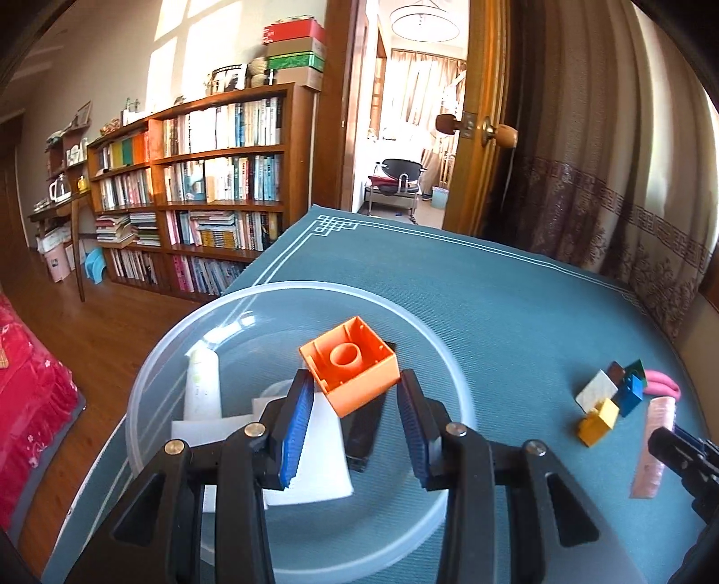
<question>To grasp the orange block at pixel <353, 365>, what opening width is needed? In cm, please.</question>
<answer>3.1 cm</answer>
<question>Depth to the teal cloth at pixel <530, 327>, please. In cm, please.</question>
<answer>27.3 cm</answer>
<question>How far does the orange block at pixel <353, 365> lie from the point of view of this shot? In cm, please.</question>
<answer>10.5 cm</answer>
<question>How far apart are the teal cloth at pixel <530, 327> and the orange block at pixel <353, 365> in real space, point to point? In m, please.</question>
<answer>0.264 m</answer>
